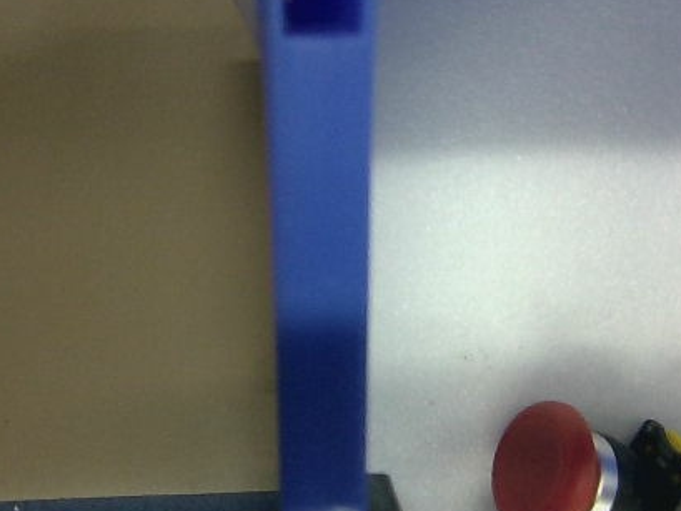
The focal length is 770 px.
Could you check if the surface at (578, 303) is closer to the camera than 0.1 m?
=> nope
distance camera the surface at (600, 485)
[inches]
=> 11.1 in
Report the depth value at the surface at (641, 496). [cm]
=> 29.1 cm
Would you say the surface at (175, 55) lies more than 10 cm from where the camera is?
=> yep
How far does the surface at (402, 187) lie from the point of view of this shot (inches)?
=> 11.2 in
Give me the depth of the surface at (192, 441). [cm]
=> 29.6 cm
